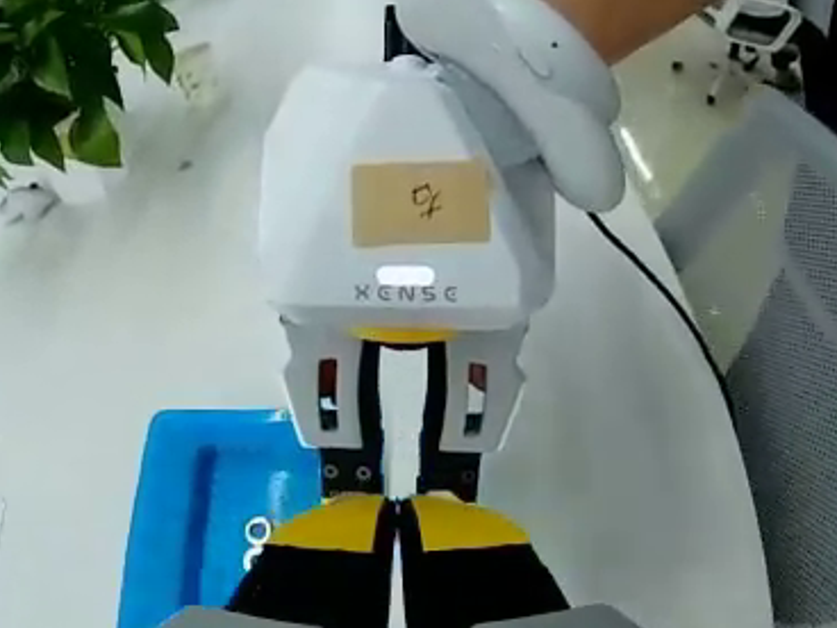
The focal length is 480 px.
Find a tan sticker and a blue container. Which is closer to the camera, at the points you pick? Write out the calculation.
Tan sticker: pixel (408, 203), depth ≈ 8.9 cm
Blue container: pixel (226, 476), depth ≈ 28.6 cm
Comparison: 8.9 < 28.6
Closer to the camera: tan sticker
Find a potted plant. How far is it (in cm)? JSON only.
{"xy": [32, 60], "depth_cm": 31.5}
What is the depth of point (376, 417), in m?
0.170
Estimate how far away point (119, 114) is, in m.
0.431
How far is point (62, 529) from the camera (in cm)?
26.5
